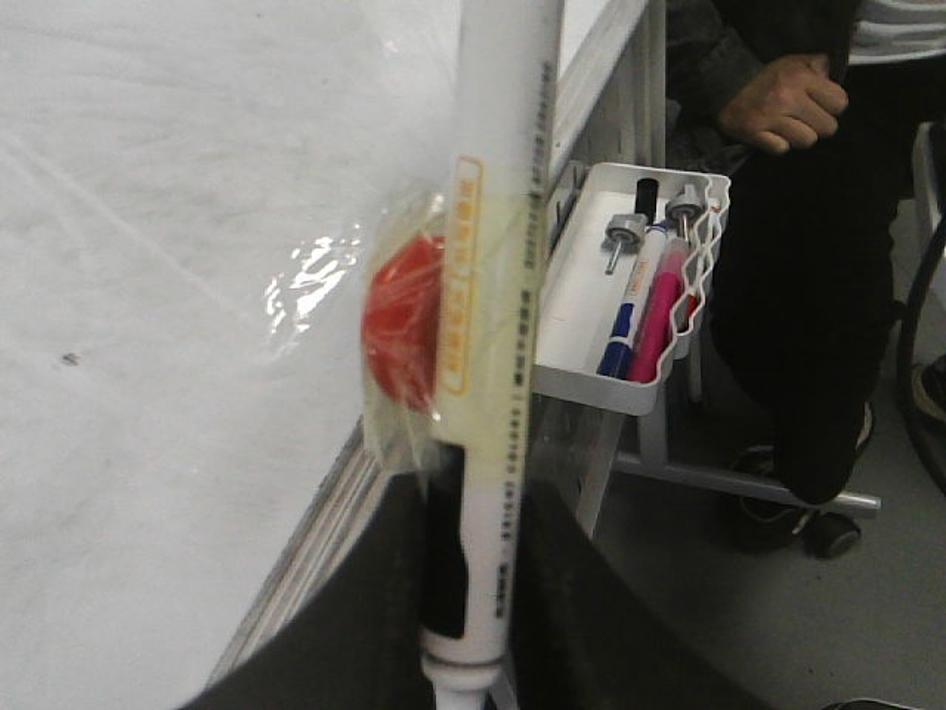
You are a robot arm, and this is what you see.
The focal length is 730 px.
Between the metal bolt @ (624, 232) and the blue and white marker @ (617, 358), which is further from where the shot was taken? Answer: The metal bolt.
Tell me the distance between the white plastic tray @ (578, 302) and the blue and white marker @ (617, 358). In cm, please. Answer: 6.0 centimeters.
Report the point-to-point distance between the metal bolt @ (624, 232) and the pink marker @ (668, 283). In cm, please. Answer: 5.6 centimeters.
